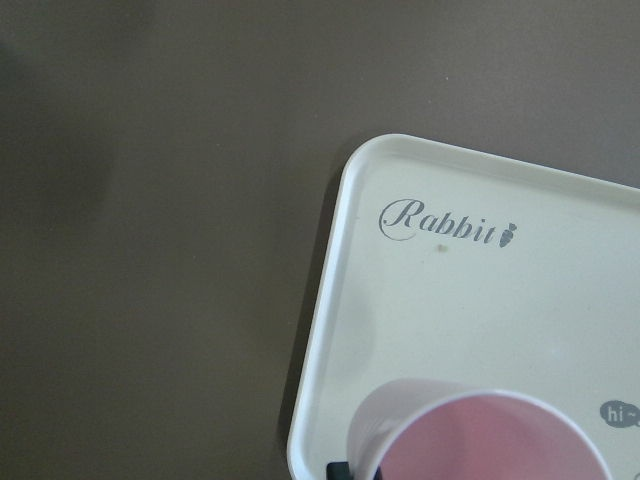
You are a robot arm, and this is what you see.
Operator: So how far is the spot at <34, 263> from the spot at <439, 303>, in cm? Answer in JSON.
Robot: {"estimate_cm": 23.9}
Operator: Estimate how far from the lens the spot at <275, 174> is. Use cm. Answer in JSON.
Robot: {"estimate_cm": 28.5}
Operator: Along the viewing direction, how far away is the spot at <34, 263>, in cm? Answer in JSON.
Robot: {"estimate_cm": 26.6}
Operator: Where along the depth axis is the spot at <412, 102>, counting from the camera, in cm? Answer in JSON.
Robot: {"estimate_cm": 29.9}
